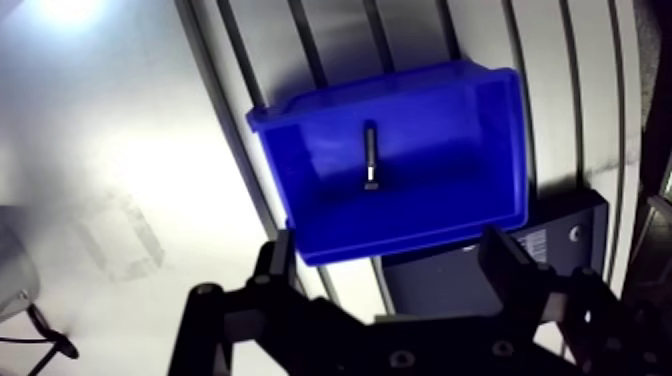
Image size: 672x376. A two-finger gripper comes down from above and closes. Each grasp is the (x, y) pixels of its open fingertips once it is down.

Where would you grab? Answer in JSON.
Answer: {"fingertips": [[377, 52], [403, 119]]}

